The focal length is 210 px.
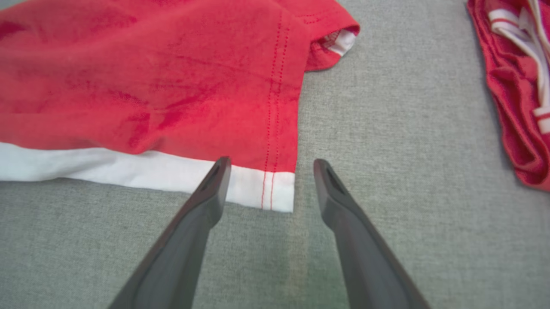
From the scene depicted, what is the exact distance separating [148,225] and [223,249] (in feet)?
0.154

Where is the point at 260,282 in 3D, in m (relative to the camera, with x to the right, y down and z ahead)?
(-0.007, 0.068, 0.109)

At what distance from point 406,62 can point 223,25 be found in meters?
0.126

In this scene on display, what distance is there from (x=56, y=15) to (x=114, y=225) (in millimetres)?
120

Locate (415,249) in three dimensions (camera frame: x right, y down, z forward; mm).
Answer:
(75, 52, 110)

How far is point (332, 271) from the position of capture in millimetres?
109

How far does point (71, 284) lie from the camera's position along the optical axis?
113 millimetres

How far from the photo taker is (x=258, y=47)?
11.6 cm

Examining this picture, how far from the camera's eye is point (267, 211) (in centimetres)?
11.8

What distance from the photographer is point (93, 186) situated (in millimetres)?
130

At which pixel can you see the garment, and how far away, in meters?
(150, 86), 0.114 meters

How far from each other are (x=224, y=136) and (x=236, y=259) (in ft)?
0.221

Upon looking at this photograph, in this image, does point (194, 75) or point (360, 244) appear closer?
point (360, 244)

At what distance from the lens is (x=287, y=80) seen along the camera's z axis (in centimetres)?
12.4

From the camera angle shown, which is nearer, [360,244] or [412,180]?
[360,244]

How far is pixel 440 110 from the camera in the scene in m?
0.134

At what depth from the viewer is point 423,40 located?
0.154m
